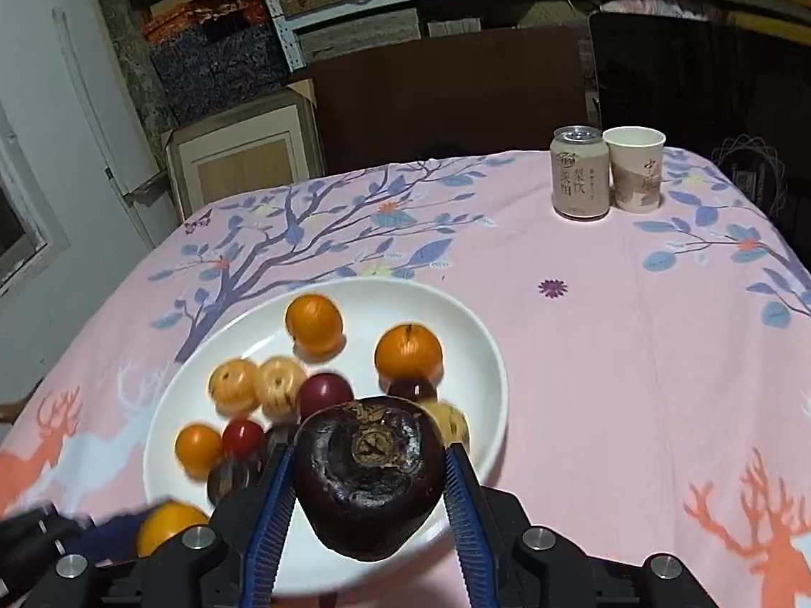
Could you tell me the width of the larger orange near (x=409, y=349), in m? 0.044
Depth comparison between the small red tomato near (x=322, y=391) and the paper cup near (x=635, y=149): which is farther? paper cup
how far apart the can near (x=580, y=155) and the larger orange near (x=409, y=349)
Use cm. 28.1
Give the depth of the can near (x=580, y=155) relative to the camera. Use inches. 14.8
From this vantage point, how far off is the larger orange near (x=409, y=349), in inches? 11.2
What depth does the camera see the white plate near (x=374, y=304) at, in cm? 36.0
